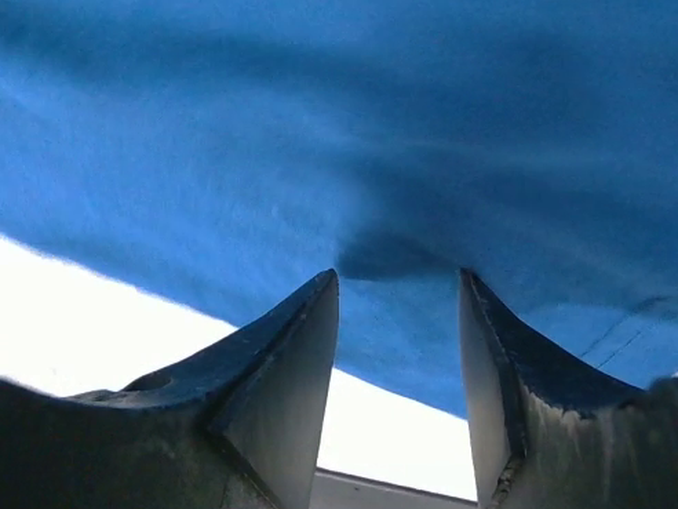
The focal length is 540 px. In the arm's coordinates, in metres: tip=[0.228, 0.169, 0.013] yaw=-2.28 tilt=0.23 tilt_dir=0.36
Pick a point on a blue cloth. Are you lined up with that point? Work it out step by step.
Blue cloth: pixel (572, 95)
Spot straight below the gripper: (401, 271)
Offset right in the picture ≈ 0.036 m
Offset up in the picture ≈ 0.060 m
Picture right, in the arm's axes = (cos(yaw), sin(yaw)) = (cos(-2.28), sin(-2.28)) = (-0.651, -0.759)
Picture up, in the arm's axes = (-sin(yaw), cos(yaw)) = (0.759, -0.651)
Move = offset right · picture right + offset up · picture up = 0.036 · (-0.651, -0.759) + 0.060 · (0.759, -0.651) = (0.022, -0.066) m
Target = tip + move = (0.228, 0.169) + (0.022, -0.066) = (0.250, 0.103) m
Distance to move = √(0.022² + (-0.066)²) = 0.070 m
Lined up (within 0.02 m)? 0.070 ≥ 0.02, so no
